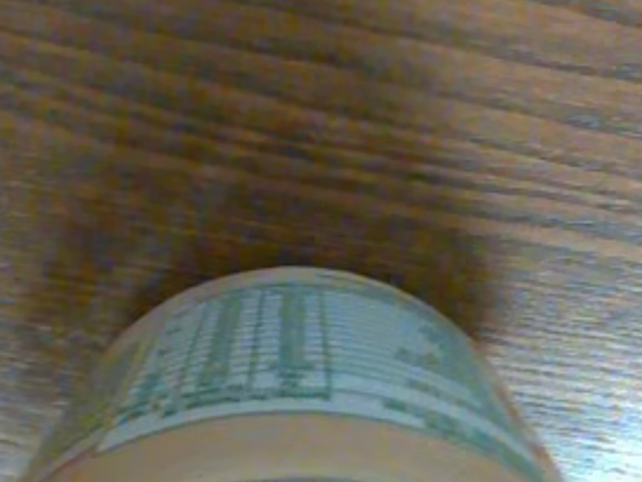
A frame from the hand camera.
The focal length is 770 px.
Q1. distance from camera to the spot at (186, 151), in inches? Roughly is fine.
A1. 4 inches

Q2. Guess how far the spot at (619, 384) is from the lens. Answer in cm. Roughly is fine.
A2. 11 centimeters

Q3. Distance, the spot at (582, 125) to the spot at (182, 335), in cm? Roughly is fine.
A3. 6 centimeters

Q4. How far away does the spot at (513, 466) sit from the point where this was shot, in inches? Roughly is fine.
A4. 3 inches

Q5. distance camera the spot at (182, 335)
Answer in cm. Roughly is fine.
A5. 9 centimeters

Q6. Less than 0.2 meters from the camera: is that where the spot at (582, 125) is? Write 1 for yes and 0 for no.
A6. 1

